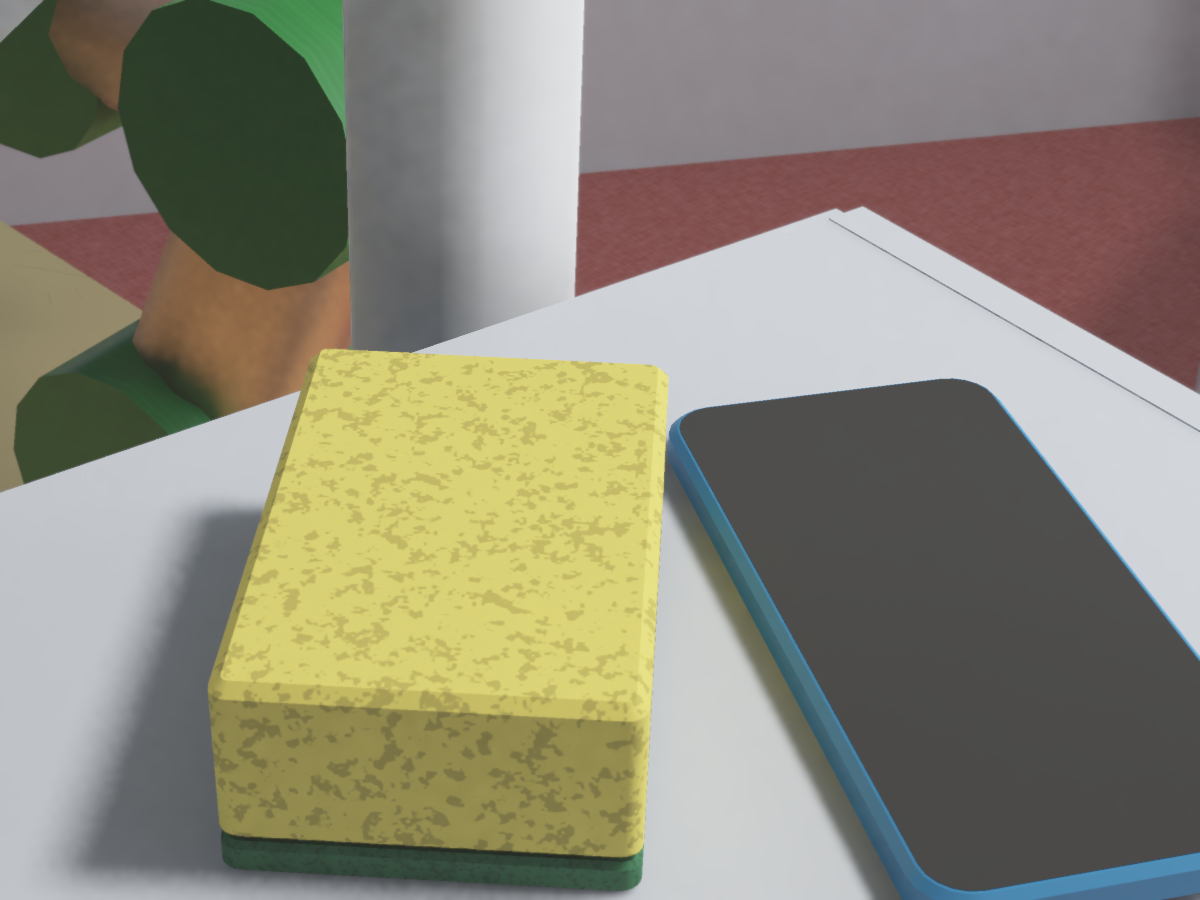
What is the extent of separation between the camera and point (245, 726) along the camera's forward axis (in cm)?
33.6

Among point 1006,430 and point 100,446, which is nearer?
point 1006,430

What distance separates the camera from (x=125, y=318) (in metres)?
1.130

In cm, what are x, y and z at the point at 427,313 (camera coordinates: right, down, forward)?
(-3.9, -3.1, 52.3)

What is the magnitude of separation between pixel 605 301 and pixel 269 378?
316mm

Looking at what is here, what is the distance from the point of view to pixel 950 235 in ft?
10.073

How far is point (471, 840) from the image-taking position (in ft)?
1.135

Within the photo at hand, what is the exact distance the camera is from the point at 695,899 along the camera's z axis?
0.350 metres

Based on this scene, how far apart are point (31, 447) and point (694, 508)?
0.471 m

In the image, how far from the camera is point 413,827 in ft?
1.132

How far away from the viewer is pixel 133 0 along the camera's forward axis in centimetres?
81.5

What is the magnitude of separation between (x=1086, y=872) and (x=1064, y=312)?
2.617m

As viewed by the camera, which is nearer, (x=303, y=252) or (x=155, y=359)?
(x=303, y=252)

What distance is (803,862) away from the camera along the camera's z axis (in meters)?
0.358

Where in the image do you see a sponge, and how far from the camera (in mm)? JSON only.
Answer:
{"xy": [449, 626], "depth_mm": 346}

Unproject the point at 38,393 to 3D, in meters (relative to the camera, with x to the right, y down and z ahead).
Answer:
(-0.203, -0.020, 0.830)

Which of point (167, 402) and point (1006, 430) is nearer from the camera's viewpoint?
point (1006, 430)

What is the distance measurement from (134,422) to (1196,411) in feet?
1.445
